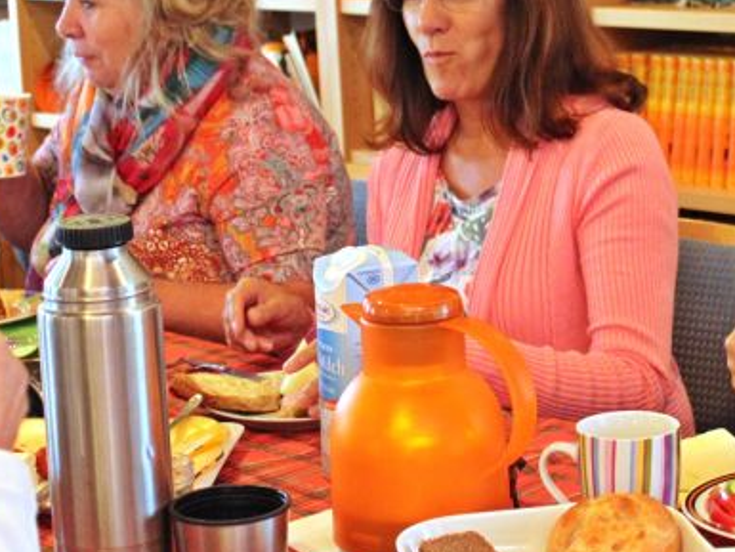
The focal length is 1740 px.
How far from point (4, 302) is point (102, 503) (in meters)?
1.03

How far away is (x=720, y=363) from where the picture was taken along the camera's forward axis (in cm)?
224

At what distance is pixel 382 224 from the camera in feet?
8.06

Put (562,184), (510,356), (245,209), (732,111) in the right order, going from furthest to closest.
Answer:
(732,111) > (245,209) > (562,184) > (510,356)

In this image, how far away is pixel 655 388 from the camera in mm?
2048

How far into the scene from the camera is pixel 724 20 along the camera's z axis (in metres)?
3.16

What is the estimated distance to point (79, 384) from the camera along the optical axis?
141 cm

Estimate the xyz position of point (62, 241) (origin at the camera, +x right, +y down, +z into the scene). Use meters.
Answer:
(-0.24, -0.03, 1.42)

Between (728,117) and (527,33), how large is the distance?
1.13 meters

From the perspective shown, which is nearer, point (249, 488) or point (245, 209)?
point (249, 488)

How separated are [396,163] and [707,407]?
55cm

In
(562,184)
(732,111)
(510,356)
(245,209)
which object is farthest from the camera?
(732,111)

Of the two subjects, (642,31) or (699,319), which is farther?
(642,31)

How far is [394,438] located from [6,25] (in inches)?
142

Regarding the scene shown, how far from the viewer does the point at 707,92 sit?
3311mm

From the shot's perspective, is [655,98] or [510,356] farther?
[655,98]

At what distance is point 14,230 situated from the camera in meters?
3.05

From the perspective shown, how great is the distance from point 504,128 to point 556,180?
11 cm

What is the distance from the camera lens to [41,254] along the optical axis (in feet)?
9.13

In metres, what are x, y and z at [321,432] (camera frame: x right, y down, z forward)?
(-0.04, 0.15, 1.74)

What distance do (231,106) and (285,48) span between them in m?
1.38

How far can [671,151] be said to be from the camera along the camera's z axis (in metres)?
3.40

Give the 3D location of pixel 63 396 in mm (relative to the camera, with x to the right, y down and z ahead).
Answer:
(-241, 96, 1415)
